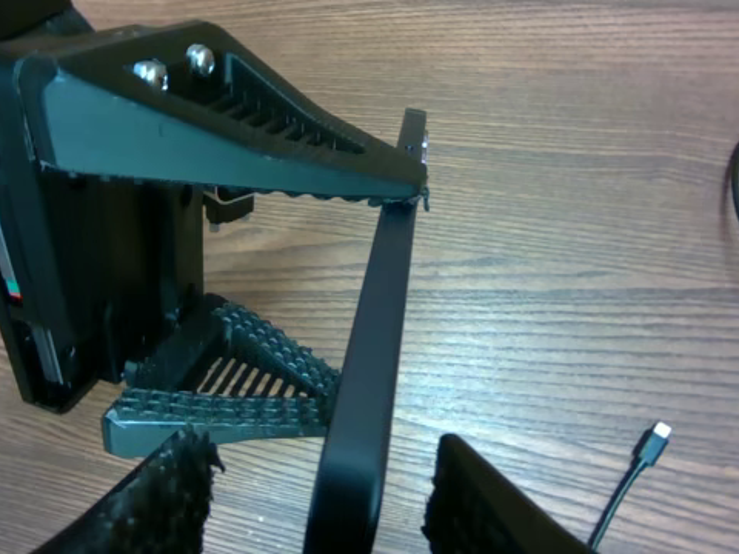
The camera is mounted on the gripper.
How far does the surface at 702,197 lie from the point of view of this shot? Measure in metres.
Roughly 0.386 m.
How far is it from the surface at 216,531 over to the surface at 251,237? Measure in metres.
That's roughly 0.210 m.
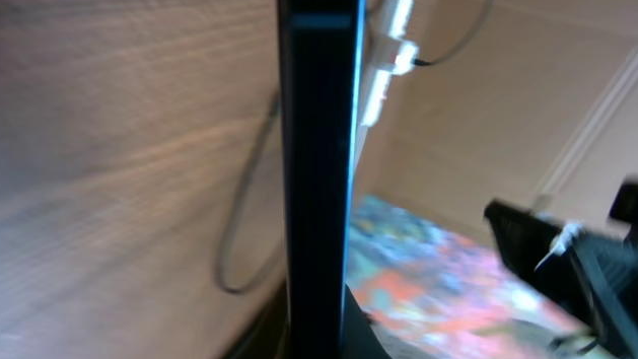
How far does the surface at 444,88 lie from the point of view of this shot? Measure in metres.
Roughly 0.865 m.
How far is it from the surface at 321,97 over to the surface at 444,88? Measure in metres.
That's roughly 0.911 m.
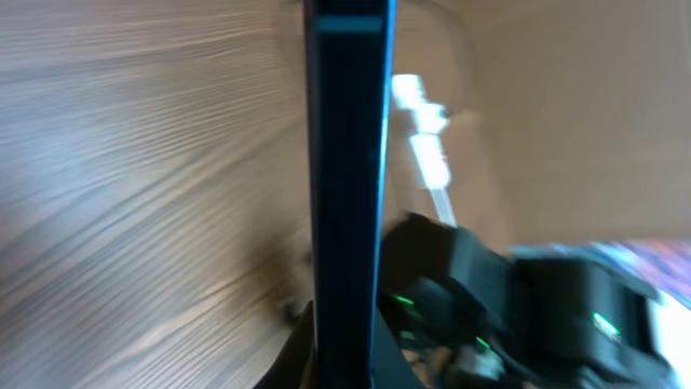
How far does the surface at 495,185 lie from the point of view of this shot? Measure in metres.
Roughly 0.939 m.
How far is it from the surface at 279,243 over to the surface at 576,314? Measure in metres.
That's roughly 0.278 m.
